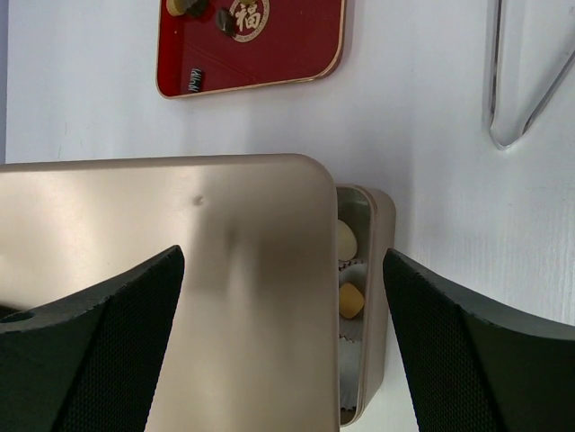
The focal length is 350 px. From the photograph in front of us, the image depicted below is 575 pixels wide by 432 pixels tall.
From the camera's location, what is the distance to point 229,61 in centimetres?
38.6

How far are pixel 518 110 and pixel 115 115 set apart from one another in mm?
481

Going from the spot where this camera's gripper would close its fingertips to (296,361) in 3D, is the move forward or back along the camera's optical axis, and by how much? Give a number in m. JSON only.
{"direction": "forward", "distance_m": 0.022}

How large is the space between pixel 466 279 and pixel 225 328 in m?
0.193

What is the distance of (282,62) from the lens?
0.351 metres

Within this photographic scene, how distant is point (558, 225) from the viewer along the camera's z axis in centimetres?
23.9

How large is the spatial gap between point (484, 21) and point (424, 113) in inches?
3.04

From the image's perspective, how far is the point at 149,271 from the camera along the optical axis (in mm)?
117

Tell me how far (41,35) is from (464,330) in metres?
0.777

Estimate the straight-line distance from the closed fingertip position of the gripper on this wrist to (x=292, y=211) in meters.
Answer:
0.023

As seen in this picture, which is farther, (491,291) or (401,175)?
(401,175)

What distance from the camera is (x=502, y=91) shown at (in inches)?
10.07

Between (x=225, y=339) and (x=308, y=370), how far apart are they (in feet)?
0.141

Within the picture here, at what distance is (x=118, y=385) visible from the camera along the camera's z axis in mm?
96

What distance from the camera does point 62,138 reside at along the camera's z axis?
0.565 m

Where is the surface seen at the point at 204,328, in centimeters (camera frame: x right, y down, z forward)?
(-4.2, 5.5, 17.2)

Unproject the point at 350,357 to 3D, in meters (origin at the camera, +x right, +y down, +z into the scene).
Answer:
(0.054, 0.123, 0.305)

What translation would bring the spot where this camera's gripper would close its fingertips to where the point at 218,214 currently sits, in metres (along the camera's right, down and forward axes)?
(-0.030, -0.018, 0.015)

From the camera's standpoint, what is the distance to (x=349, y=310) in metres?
0.300

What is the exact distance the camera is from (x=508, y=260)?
254mm

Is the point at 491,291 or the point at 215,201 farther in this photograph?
the point at 491,291

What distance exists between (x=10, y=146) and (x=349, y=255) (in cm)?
70.5

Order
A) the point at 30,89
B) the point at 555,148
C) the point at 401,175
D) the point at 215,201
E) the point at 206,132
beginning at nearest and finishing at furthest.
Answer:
the point at 215,201, the point at 555,148, the point at 401,175, the point at 206,132, the point at 30,89

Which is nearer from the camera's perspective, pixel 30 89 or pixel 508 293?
pixel 508 293

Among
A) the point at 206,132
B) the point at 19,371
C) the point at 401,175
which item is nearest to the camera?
the point at 19,371

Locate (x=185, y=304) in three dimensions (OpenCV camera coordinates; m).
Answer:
(-0.051, 0.043, 0.171)

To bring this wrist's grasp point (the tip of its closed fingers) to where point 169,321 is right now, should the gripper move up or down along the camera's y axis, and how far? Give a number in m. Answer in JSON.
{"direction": "down", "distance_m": 0.023}
